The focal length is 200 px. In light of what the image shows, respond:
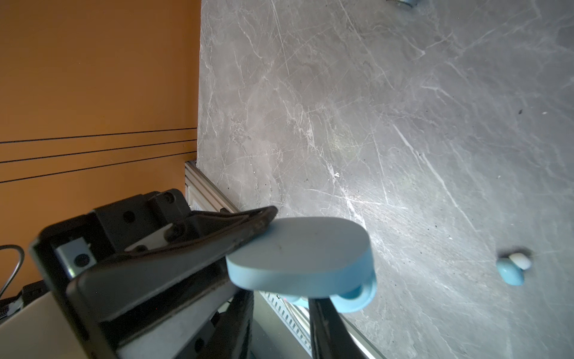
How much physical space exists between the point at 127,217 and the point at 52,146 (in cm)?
46.5

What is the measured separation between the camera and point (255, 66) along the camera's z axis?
34.6cm

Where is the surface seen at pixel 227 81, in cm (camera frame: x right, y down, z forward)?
(-10.8, -17.4, 40.9)

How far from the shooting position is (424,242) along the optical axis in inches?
8.87

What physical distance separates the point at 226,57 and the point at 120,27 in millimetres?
219

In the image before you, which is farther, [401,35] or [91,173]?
[91,173]

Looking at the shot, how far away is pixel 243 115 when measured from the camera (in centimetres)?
39.5

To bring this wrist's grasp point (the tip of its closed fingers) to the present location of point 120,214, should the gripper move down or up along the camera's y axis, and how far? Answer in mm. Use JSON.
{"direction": "up", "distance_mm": 29}

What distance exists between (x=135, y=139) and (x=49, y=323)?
508mm

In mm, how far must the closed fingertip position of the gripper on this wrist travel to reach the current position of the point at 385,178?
198

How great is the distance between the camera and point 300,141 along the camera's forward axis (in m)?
0.314

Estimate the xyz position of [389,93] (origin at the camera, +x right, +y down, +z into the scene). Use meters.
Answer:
(0.119, -0.082, 0.220)

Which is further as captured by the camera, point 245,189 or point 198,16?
point 198,16

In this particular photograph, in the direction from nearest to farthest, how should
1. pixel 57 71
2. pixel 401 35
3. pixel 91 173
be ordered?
pixel 401 35
pixel 57 71
pixel 91 173

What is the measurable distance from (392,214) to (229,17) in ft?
1.329

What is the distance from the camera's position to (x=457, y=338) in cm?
22.3

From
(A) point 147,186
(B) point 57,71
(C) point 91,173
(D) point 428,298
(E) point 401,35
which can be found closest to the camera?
(E) point 401,35

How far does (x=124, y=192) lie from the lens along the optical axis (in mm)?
536

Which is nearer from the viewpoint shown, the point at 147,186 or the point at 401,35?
the point at 401,35

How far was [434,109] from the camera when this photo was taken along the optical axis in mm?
196

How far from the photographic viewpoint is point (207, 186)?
0.562 m

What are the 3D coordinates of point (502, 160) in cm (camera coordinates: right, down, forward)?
(19.1, -1.0, 17.3)

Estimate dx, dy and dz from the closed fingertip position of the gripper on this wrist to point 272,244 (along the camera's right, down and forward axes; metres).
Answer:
(-0.002, -0.025, -0.016)

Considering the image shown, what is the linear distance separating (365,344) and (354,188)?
23.4 centimetres

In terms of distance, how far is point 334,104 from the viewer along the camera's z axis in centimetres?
26.4

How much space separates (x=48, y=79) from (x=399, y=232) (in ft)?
2.006

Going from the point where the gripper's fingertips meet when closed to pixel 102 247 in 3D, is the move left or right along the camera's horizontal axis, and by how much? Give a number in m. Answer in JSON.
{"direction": "left", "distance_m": 0.093}
